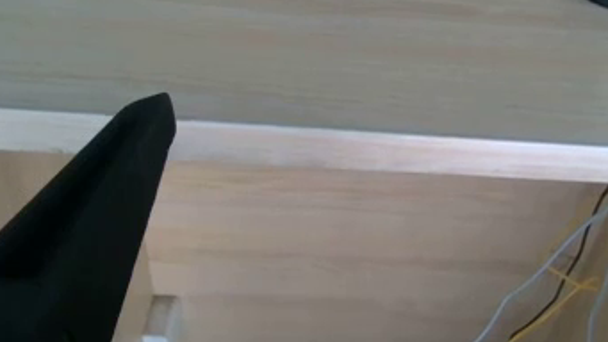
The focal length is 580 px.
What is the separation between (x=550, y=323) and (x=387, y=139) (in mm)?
927

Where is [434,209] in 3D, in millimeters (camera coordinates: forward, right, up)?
(841, 194, -56)

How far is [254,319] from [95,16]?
820mm

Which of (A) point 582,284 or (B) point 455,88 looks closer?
(B) point 455,88

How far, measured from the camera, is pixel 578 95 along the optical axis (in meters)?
0.235

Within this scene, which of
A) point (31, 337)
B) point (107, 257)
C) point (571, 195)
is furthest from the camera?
point (571, 195)

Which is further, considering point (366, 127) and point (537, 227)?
point (537, 227)

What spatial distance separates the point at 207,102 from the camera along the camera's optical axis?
0.716 ft

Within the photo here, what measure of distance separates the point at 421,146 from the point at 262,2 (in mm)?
125

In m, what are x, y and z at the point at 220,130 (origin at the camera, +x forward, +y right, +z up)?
(0.208, -0.029, 0.015)

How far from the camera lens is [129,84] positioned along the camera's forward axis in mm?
226

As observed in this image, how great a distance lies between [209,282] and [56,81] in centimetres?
76.7

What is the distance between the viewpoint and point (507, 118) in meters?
0.218

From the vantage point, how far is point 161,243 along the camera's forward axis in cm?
90.1

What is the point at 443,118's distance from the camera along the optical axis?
21.5cm

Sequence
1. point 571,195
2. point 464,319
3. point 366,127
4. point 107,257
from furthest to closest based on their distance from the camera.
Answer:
point 464,319 → point 571,195 → point 366,127 → point 107,257

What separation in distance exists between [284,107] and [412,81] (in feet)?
0.189

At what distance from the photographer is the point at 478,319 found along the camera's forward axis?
99.8cm

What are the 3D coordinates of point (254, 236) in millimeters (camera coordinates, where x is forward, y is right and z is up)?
(886, -73, -97)

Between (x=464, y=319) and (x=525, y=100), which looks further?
(x=464, y=319)

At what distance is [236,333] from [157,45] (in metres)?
0.868

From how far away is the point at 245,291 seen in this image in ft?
3.181

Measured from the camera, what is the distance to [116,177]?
102mm
